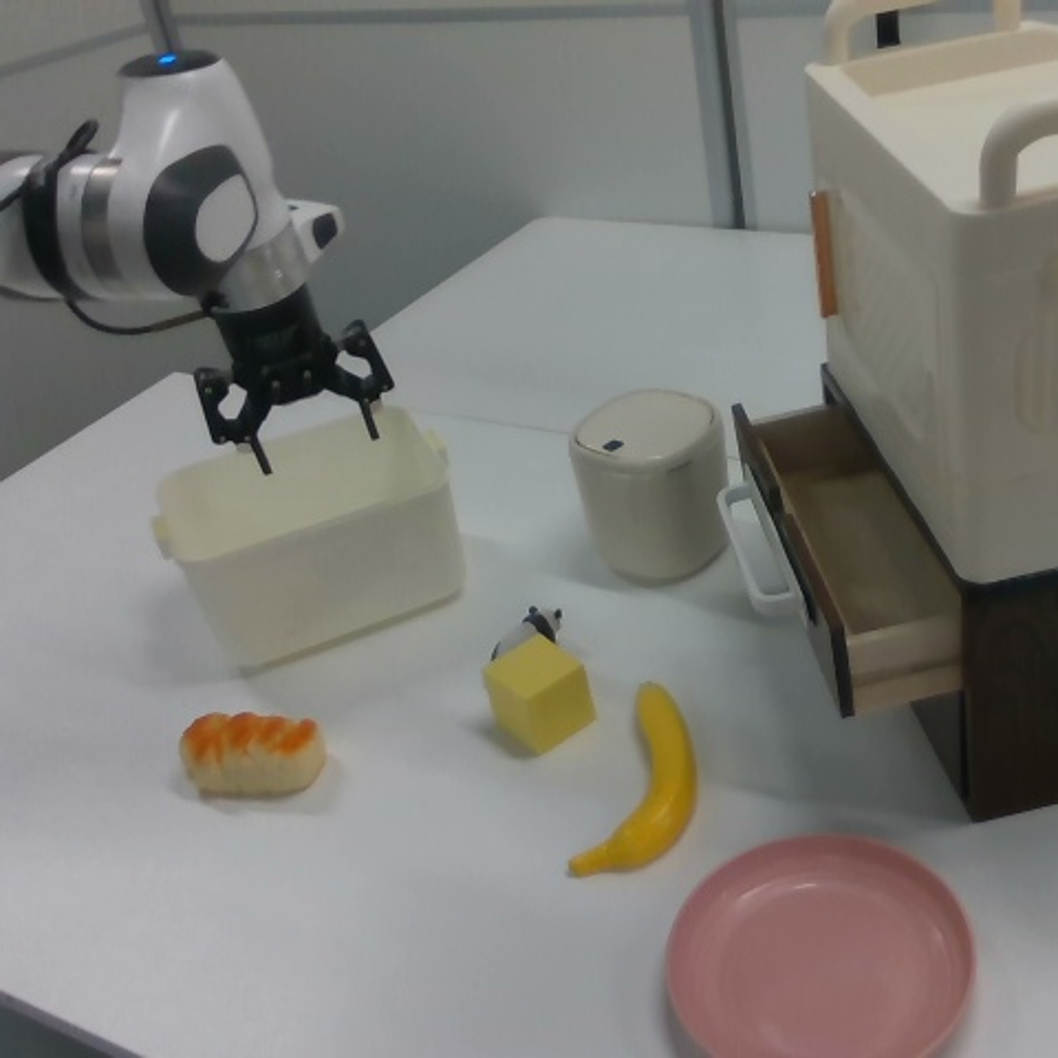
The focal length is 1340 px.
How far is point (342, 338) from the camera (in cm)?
109.3
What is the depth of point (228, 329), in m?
1.029
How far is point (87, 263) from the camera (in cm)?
87.7
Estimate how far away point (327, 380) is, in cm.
109.5
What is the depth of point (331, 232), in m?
1.066
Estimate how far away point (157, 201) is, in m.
0.860
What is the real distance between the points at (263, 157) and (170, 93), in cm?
8.6
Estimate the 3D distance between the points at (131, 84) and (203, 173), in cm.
8.0
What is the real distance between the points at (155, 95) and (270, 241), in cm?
13.0
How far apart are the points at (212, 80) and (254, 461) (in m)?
0.332
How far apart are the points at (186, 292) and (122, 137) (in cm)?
10.7
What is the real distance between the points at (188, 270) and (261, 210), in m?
0.110
